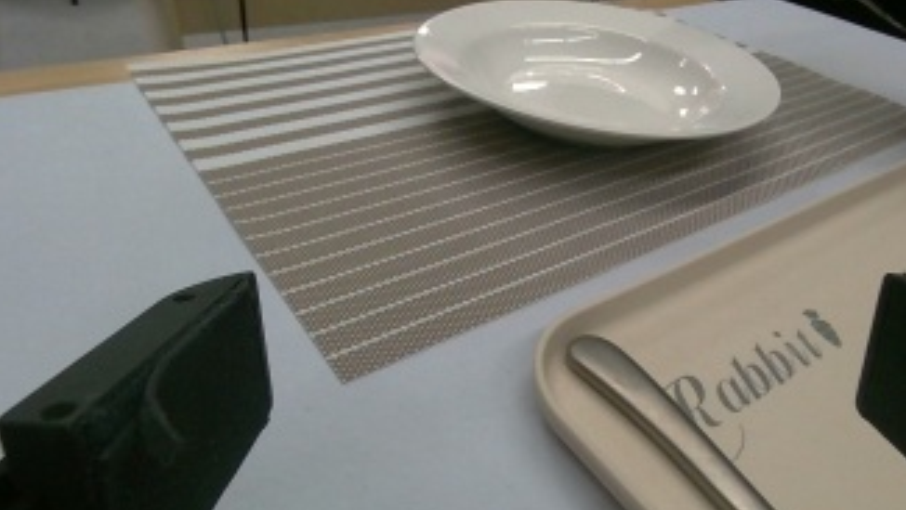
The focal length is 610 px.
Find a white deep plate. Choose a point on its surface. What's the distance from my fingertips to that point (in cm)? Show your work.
Where the fingertips would meet: pixel (552, 295), depth ≈ 11.2 cm
White deep plate: pixel (609, 76), depth ≈ 40.6 cm
Ahead = object depth - fingertip depth = 40.6 - 11.2 = 29.4 cm
Right of the fingertips ≈ 6.4 cm
Down from the fingertips ≈ -14.2 cm
Distance = √(ahead² + right² + down²) = √(29.4² + 6.4² + (-14.2)²) = 33.3 cm
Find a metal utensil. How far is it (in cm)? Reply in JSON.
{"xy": [603, 363], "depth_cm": 20.1}
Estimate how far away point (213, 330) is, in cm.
7.5
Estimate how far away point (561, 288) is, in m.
0.244
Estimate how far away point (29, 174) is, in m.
0.269
